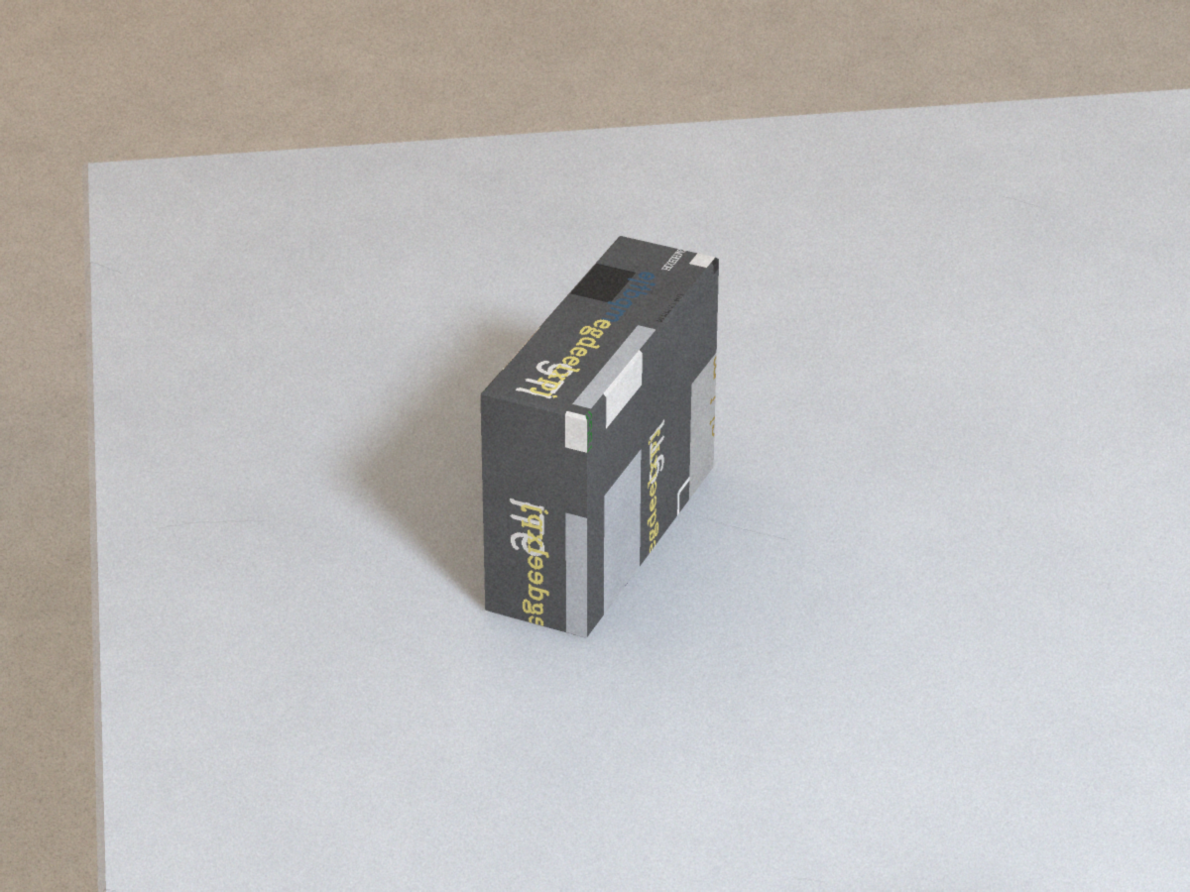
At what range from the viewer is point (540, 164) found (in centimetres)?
102.0

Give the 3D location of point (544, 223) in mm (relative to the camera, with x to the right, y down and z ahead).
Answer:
(-16, -69, 989)

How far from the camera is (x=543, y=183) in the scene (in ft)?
3.31

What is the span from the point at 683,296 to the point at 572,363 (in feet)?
0.14

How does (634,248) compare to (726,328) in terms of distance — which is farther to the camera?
(726,328)

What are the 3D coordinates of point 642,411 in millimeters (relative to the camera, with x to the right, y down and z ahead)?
(12, -9, 810)

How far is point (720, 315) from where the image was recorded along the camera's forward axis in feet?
3.10

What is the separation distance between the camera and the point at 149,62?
2786 millimetres

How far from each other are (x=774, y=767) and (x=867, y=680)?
0.139ft

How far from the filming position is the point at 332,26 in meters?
2.85

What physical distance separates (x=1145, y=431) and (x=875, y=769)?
0.562 ft

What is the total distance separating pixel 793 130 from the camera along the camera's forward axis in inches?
40.92

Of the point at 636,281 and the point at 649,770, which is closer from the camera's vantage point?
the point at 649,770

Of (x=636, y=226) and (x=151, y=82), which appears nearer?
(x=636, y=226)

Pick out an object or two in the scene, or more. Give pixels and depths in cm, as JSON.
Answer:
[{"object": "box", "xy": [598, 434], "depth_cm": 78.4}]

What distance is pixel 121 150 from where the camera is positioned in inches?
104.49

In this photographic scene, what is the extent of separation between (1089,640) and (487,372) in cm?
20.2

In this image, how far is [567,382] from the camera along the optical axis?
78.7cm
